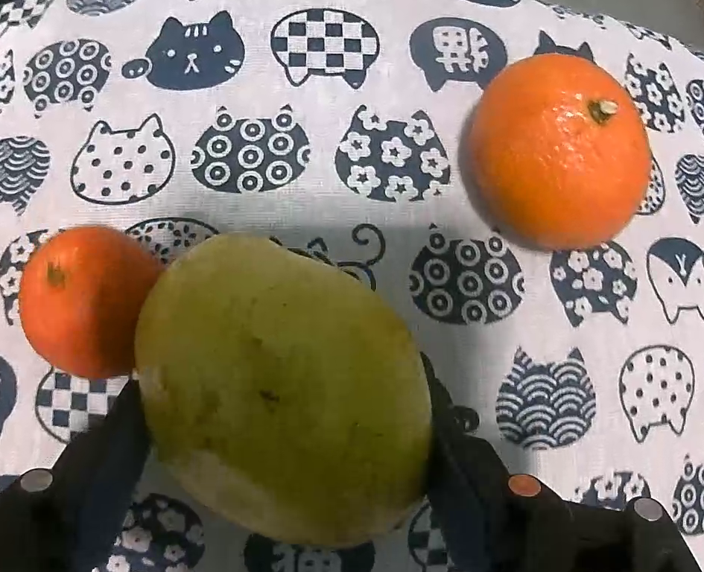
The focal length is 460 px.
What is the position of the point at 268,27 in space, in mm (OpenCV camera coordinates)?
(-29, -100, 156)

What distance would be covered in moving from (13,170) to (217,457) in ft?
0.480

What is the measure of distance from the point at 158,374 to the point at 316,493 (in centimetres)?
4.1

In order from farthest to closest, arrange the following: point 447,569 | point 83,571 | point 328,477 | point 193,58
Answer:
point 193,58, point 447,569, point 328,477, point 83,571

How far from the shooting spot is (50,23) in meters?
0.145

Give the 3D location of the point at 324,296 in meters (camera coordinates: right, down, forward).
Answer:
(-0.005, 0.002, 0.090)

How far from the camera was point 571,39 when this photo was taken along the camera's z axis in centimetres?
16.5

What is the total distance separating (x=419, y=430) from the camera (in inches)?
3.52

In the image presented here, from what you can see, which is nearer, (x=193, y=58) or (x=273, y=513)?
(x=273, y=513)

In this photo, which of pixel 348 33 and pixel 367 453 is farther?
pixel 348 33

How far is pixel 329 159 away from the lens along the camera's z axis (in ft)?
0.514

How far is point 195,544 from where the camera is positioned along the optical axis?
0.121m

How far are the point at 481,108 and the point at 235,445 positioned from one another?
123 millimetres

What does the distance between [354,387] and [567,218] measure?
86 mm

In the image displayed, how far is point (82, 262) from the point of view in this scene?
0.332 ft

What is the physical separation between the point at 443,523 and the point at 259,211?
0.112 meters

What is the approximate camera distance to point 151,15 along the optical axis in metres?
0.151

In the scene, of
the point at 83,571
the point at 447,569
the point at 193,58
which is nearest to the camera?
the point at 83,571

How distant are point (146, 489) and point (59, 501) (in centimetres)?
6.9

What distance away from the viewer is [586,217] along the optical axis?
12.3cm

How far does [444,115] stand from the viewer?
0.164 meters

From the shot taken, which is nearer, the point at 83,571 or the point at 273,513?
the point at 83,571

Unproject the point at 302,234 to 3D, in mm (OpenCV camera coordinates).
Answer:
(-16, -17, 152)
